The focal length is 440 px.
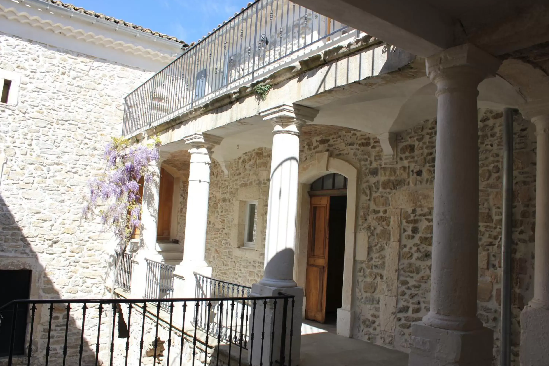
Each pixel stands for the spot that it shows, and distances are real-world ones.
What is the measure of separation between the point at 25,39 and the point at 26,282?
5603mm

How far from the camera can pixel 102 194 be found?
9.97 meters

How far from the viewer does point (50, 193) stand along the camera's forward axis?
10.3 meters

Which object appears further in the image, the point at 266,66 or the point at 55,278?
the point at 55,278

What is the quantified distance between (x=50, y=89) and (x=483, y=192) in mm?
9661

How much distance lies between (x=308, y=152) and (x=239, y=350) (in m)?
3.77

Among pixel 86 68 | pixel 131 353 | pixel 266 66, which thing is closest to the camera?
pixel 266 66

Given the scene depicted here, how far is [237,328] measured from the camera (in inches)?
280

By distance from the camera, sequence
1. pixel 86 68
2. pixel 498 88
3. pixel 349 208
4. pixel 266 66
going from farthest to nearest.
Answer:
pixel 86 68 > pixel 349 208 > pixel 266 66 > pixel 498 88

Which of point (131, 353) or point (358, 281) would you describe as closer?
point (358, 281)

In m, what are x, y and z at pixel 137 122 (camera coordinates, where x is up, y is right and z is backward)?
(1.39, -3.15, -10.06)

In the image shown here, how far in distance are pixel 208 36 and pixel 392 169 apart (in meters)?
3.58

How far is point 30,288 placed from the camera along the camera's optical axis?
10.0 metres

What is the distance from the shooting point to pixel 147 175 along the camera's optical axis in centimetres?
894

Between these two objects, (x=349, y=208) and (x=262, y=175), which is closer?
(x=349, y=208)

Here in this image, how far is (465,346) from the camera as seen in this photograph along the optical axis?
2901mm

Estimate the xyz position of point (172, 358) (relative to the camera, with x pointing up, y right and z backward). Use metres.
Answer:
(-2.85, -1.66, -7.09)

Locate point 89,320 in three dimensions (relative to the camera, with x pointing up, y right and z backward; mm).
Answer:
(-3341, -4507, -10633)

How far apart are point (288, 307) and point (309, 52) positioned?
2.92 metres

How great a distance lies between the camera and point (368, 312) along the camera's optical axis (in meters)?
6.30

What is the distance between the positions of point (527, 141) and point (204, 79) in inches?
193

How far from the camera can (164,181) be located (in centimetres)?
1341

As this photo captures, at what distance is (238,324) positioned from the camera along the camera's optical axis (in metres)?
7.44
